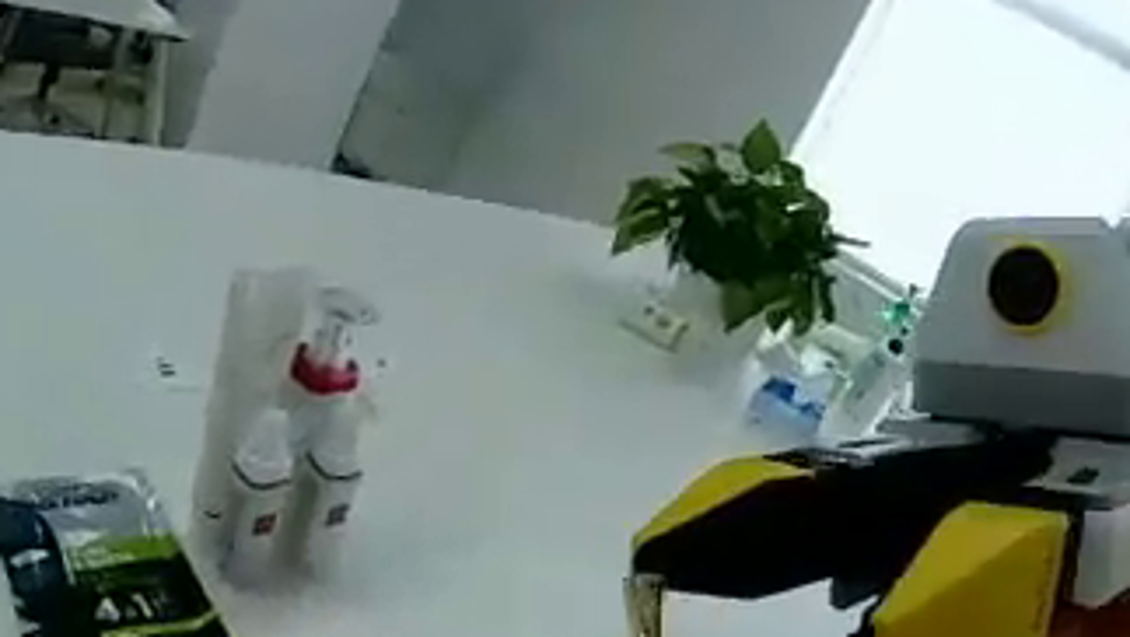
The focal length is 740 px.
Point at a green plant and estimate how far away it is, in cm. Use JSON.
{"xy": [739, 218], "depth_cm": 105.6}
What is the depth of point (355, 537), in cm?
45.5
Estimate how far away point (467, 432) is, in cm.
65.0
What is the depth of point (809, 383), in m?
1.074
